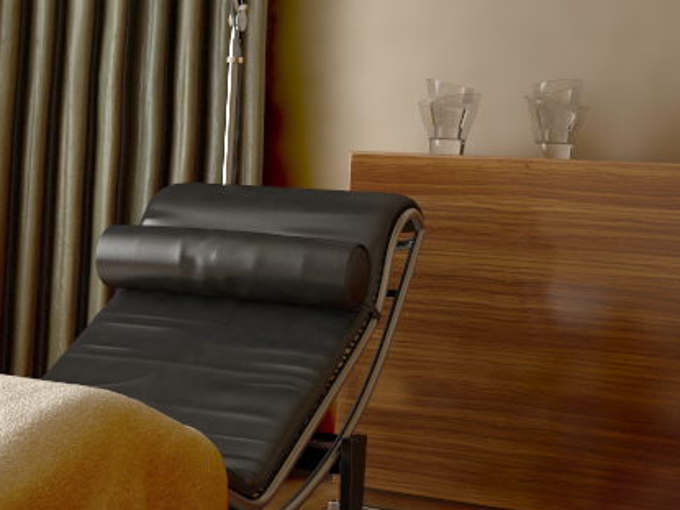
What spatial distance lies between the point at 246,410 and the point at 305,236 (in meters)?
0.40

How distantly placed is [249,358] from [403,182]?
0.90m

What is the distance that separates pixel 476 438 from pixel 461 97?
82cm

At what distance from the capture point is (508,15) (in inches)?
151

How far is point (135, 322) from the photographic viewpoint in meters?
2.89

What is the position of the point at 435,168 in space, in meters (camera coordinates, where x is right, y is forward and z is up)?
(0.22, 3.46, 0.21)

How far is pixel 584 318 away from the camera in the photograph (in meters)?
3.33

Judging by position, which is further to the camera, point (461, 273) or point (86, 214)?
point (86, 214)

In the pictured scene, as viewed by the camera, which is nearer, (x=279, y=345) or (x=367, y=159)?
(x=279, y=345)

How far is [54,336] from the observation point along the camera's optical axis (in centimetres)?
378

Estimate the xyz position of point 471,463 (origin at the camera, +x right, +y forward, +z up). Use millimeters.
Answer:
(303, 3437, -485)

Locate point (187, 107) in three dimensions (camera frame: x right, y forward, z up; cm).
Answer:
(-40, 379, 39)

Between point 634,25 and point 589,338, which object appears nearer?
point 589,338

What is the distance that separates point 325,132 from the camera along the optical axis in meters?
4.04

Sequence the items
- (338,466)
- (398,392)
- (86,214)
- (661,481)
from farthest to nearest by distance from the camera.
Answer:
(86,214) → (398,392) → (661,481) → (338,466)

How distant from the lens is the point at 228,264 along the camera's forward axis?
2.81 meters

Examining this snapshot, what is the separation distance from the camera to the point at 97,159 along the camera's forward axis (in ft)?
12.4

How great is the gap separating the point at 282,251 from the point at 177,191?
0.44 m

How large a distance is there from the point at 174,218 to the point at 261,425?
66cm

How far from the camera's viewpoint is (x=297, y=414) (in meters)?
2.57

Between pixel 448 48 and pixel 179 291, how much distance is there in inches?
52.5

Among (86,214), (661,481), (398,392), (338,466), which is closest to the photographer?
(338,466)

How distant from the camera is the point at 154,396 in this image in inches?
105
